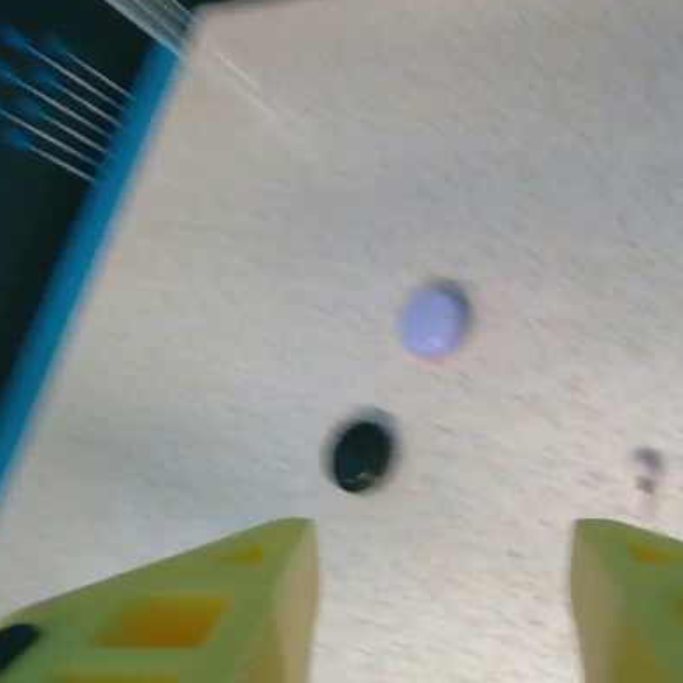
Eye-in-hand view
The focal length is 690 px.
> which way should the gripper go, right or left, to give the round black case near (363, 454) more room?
right
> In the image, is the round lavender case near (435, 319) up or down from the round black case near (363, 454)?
up
